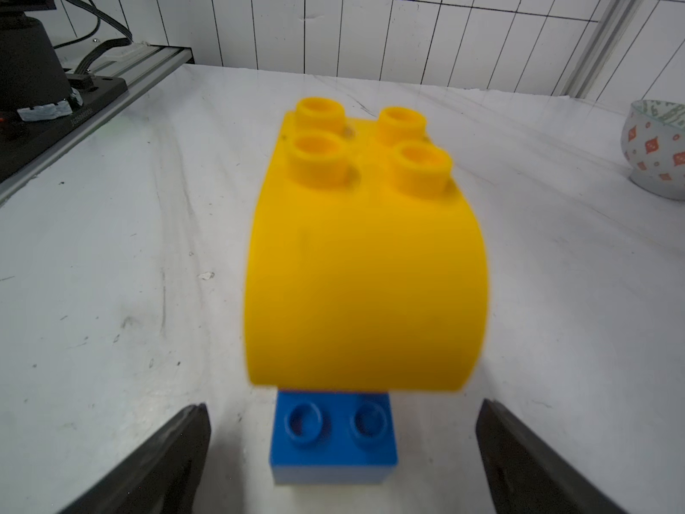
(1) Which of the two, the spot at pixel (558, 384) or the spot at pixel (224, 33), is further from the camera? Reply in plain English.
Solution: From the camera's viewpoint, the farther of the spot at pixel (558, 384) and the spot at pixel (224, 33) is the spot at pixel (224, 33).
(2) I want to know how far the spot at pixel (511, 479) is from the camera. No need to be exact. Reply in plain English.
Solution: The spot at pixel (511, 479) has a depth from the camera of 8 cm.
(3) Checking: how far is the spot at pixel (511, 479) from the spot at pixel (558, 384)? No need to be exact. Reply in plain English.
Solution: Taking depth into account, the spot at pixel (511, 479) and the spot at pixel (558, 384) are 7 cm apart.
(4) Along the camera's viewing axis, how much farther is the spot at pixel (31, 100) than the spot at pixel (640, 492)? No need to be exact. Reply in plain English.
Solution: The spot at pixel (31, 100) sits deeper in the scene than the spot at pixel (640, 492), by 12 cm.
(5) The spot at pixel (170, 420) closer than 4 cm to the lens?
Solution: no
